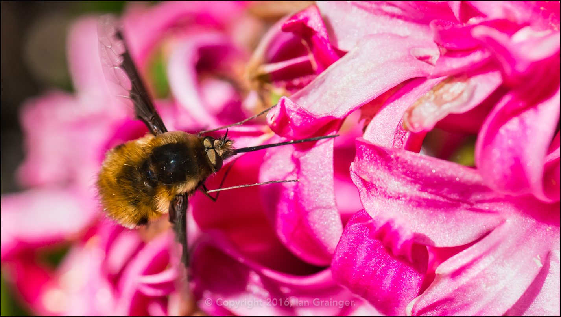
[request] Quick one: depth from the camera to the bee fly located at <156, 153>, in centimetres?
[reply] approx. 5.0cm
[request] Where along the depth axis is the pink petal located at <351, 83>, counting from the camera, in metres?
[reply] approx. 0.043m
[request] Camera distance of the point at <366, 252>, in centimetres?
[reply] approx. 4.2cm
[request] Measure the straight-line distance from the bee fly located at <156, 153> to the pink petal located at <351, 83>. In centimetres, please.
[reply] approx. 1.6cm
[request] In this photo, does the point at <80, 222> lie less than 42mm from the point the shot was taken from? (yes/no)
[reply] no
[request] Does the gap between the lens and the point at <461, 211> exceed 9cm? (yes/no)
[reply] no
